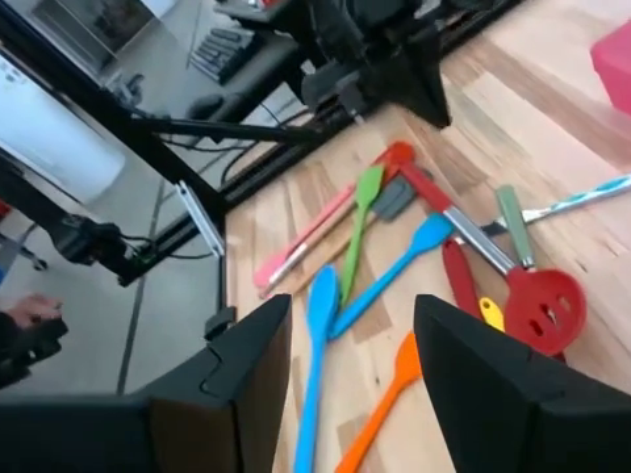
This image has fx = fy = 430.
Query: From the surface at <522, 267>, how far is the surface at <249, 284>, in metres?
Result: ~0.388 metres
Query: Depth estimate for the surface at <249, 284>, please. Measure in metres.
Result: ~0.645 metres
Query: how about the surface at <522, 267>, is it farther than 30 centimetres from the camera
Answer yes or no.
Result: yes
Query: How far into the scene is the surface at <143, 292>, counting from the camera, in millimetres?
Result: ~2732 millimetres
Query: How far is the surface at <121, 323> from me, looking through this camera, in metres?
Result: ~2.658 metres
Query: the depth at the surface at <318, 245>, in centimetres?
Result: ~59.9 centimetres
